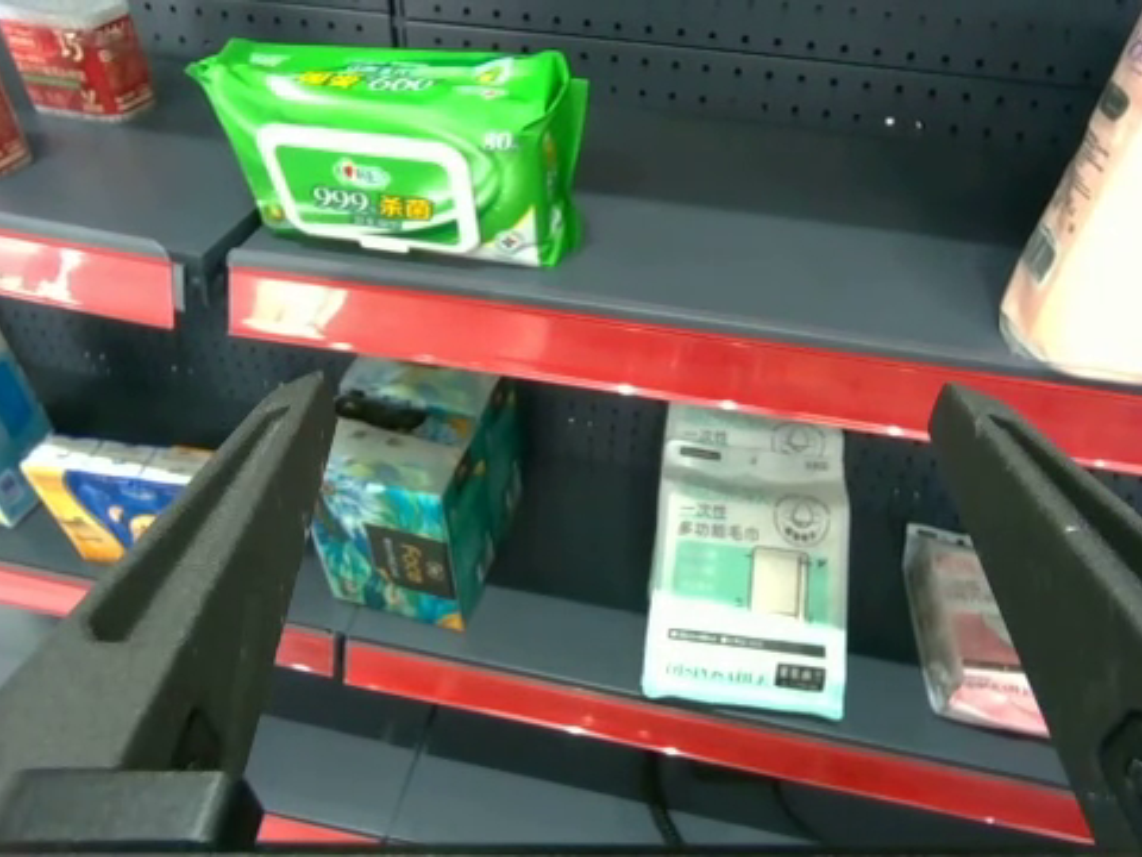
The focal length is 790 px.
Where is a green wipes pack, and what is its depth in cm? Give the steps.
Location: (391, 141)
Edges: (230, 145), (575, 161)
Span in pixels = sqrt((575 - 230)**2 + (161 - 145)**2) = 345 px
Actual span ~ 17.7 cm
Depth = focal length * actual span / span in pixels = 790 * 17.7 / 345 = 40.5 cm
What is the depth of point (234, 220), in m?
0.444
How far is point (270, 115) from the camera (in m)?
0.382
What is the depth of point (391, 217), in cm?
41.0
